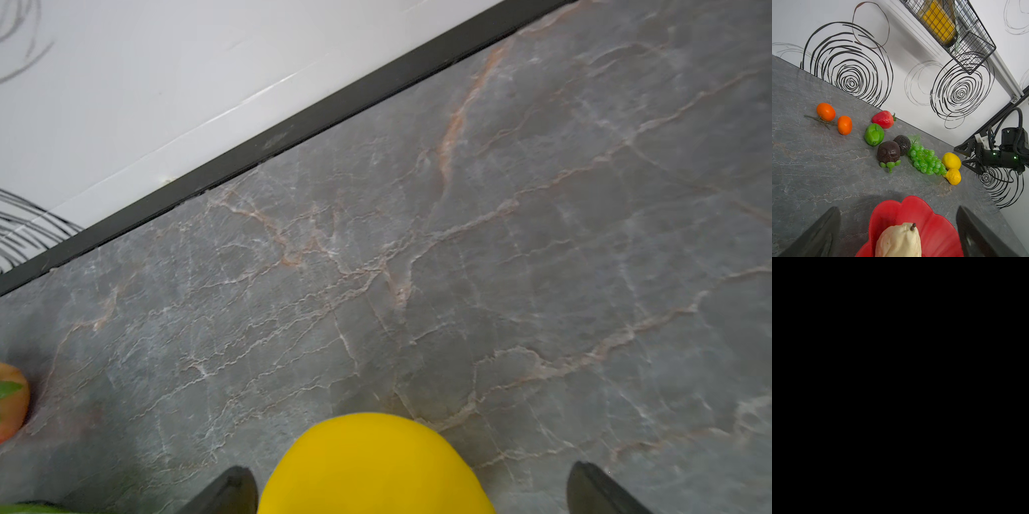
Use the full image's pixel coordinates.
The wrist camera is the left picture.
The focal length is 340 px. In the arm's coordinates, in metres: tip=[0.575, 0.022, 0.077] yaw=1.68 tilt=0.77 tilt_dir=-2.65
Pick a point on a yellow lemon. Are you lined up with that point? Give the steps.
Yellow lemon: pixel (377, 505)
Going straight down, the gripper lands at: (415, 473)
Gap right in the image: about -0.010 m
Gap up in the image: about -0.008 m
Image right, in the arm's axes = (cos(yaw), sin(yaw)) = (cos(1.68), sin(1.68)) = (-0.109, 0.994)
Image up, in the arm's axes = (-sin(yaw), cos(yaw)) = (-0.994, -0.109)
Move = gap right * image right + gap up * image up = -0.010 * (-0.109, 0.994) + (-0.008) * (-0.994, -0.109) = (0.009, -0.009) m
Target = tip + move = (0.575, 0.022) + (0.009, -0.009) = (0.584, 0.013) m
Length of the move = sqrt(0.009^2 + (-0.009)^2) = 0.013 m
Lined up (within 0.02 m)? 0.013 < 0.02, so yes
